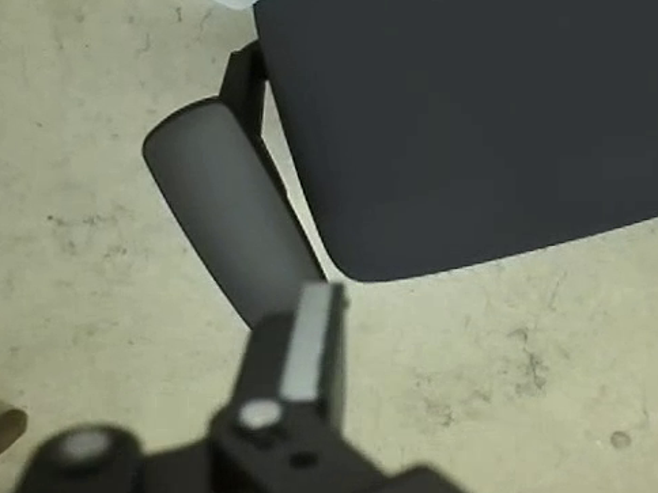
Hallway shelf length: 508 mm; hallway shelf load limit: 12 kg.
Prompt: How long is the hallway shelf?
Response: The hallway shelf is 508 mm long.

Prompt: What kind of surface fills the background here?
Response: A pale, scuffed floor

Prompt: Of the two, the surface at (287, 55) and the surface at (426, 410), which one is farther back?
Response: the surface at (426, 410)

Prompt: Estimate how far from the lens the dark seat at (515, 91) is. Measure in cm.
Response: 100.5 centimetres

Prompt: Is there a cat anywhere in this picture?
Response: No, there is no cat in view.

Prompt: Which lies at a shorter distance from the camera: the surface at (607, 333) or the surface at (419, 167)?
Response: the surface at (419, 167)

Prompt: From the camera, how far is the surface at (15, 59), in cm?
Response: 144.6 centimetres

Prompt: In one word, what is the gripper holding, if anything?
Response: Nothing

